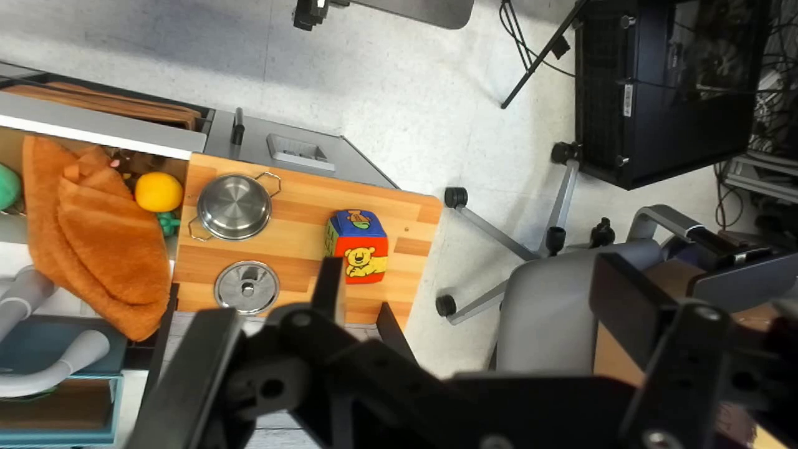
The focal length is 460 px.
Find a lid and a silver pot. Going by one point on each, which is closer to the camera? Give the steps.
Lid: at (246, 287), depth: about 70.9 cm
Silver pot: at (235, 207), depth: about 62.9 cm
Compare the depths: 62.9 < 70.9
Closer to the camera: silver pot
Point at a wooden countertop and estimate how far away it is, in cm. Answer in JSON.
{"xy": [298, 272], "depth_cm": 73.2}
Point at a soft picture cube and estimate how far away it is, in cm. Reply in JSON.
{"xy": [358, 246], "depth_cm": 62.4}
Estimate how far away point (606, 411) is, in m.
0.09
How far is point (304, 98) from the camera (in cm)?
126.5
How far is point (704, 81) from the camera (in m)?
1.48
